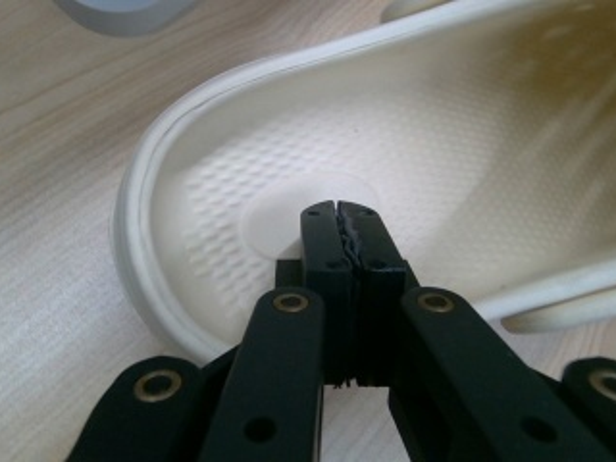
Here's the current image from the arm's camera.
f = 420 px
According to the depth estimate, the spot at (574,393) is 5.9 cm from the camera.
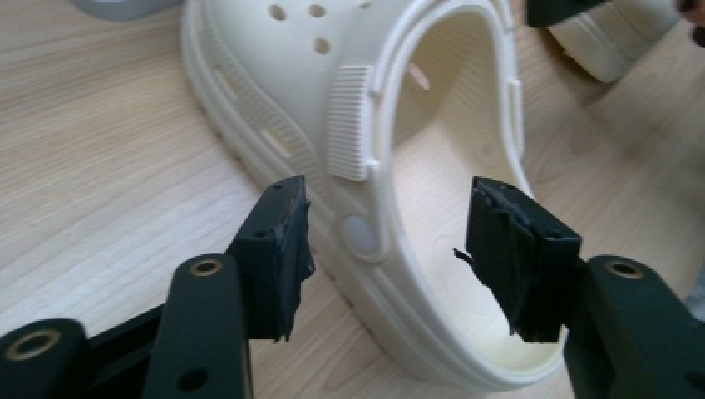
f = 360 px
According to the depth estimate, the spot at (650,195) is 27.2 cm from the camera.
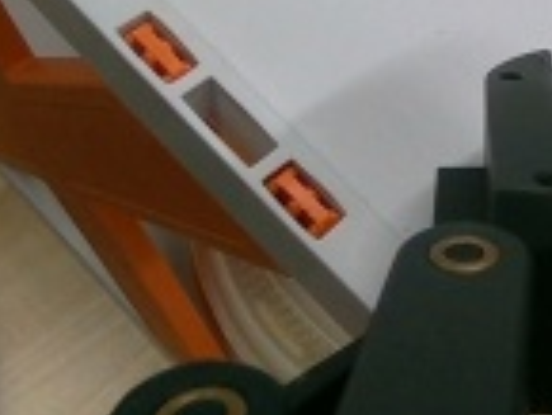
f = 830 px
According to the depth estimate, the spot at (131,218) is 19.9 cm from the camera.
